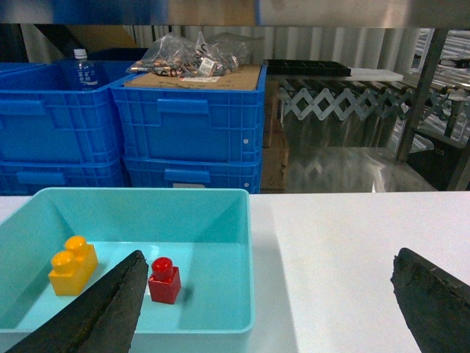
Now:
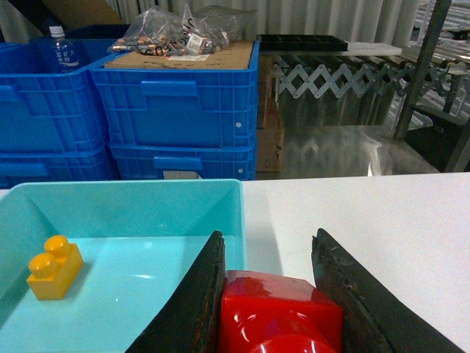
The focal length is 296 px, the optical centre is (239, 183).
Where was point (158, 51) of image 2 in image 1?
[173, 72]
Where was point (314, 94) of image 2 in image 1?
[318, 116]
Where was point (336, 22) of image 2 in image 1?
[340, 49]
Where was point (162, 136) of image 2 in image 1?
[174, 150]
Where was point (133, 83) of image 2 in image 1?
[149, 101]
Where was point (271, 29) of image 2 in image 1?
[277, 54]
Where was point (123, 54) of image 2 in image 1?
[140, 74]
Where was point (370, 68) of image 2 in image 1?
[372, 92]
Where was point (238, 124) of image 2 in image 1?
[245, 141]
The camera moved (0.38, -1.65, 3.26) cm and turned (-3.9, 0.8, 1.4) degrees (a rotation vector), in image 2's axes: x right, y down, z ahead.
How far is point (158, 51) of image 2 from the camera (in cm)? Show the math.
In image 1: (173, 72)
Lens distortion: small
Corrected for the turn = (173, 72) rotated by (3.9, -0.8, -1.4) degrees = (164, 50)
Shift in x = 164 - 158 = 6 px, too small to triangulate
Depth: about 71.8 cm
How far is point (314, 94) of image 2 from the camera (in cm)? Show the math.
In image 1: (318, 116)
Lens distortion: small
Corrected for the turn = (318, 116) rotated by (3.9, -0.8, -1.4) degrees = (313, 93)
Shift in x = 313 - 314 = -1 px, too small to triangulate
Depth: about 148.3 cm
